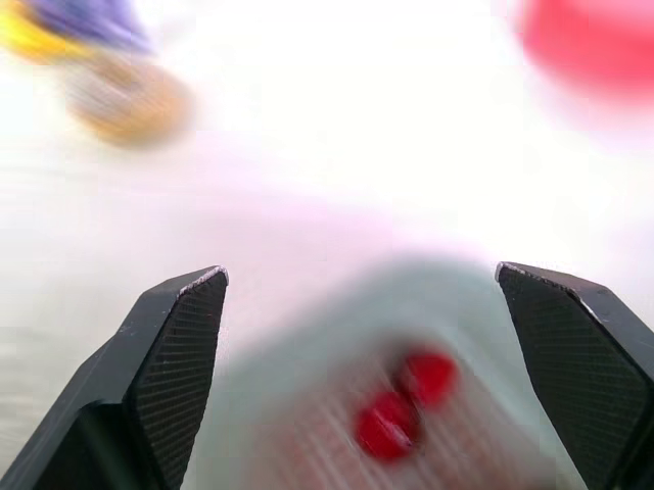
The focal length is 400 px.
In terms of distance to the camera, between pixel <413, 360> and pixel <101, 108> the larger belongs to pixel <101, 108>.
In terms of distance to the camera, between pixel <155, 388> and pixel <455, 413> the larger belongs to pixel <455, 413>.
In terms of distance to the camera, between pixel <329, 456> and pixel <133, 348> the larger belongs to pixel <329, 456>.
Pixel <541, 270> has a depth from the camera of 91 mm.
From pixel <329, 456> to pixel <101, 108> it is 298 mm.
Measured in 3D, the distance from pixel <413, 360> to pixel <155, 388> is 175 mm.
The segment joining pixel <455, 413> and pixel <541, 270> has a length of 137 mm.
